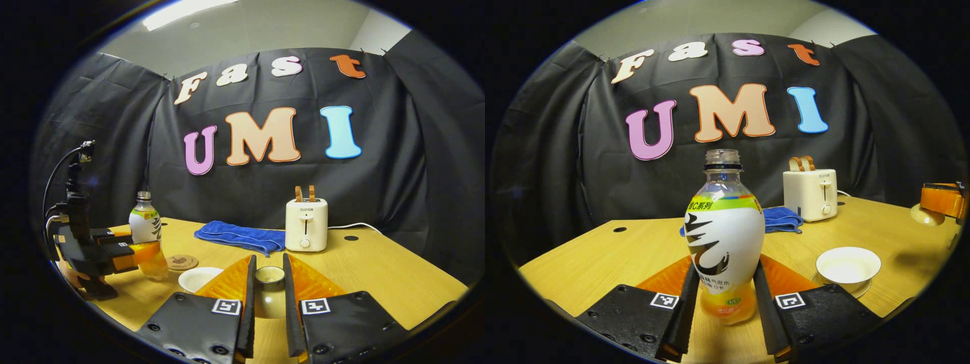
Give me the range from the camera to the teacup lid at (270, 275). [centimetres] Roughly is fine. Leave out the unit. 11
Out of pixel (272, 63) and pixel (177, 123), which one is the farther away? pixel (177, 123)
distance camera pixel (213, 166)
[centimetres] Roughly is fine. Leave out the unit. 97
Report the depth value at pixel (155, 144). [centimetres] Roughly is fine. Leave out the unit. 122
